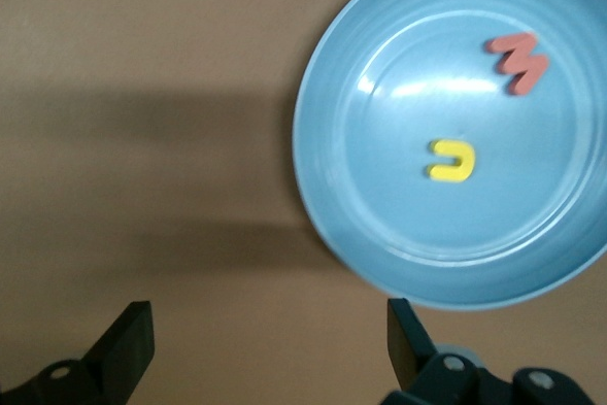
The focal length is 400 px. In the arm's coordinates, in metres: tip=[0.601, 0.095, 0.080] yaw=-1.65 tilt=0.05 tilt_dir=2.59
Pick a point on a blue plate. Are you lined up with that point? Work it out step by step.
Blue plate: at (401, 77)
Going straight down, the gripper lands at: (281, 234)
Gap right in the image ≈ 0.070 m
Gap up in the image ≈ 0.094 m
Image right, in the arm's axes = (cos(yaw), sin(yaw)) = (cos(-1.65), sin(-1.65)) = (-0.079, -0.997)
Image up, in the arm's axes = (-sin(yaw), cos(yaw)) = (0.997, -0.079)
Move = gap right · image right + gap up · image up = 0.070 · (-0.079, -0.997) + 0.094 · (0.997, -0.079) = (0.088, -0.077) m
Goal = tip + move = (0.601, 0.095) + (0.088, -0.077) = (0.689, 0.018) m
Distance to move = √(0.088² + (-0.077)²) = 0.117 m
Lined up (within 0.02 m)? 0.117 ≥ 0.02, so no
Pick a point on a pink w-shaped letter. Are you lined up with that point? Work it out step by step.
Pink w-shaped letter: at (517, 64)
Going straight down, the gripper lands at: (281, 234)
Gap right in the image ≈ 0.133 m
Gap up in the image ≈ 0.101 m
Image right, in the arm's axes = (cos(yaw), sin(yaw)) = (cos(-1.65), sin(-1.65)) = (-0.079, -0.997)
Image up, in the arm's axes = (-sin(yaw), cos(yaw)) = (0.997, -0.079)
Move = gap right · image right + gap up · image up = 0.133 · (-0.079, -0.997) + 0.101 · (0.997, -0.079) = (0.090, -0.141) m
Goal = tip + move = (0.601, 0.095) + (0.090, -0.141) = (0.691, -0.046) m
Distance to move = √(0.090² + (-0.141)²) = 0.167 m
Lined up (within 0.02 m)? 0.167 ≥ 0.02, so no
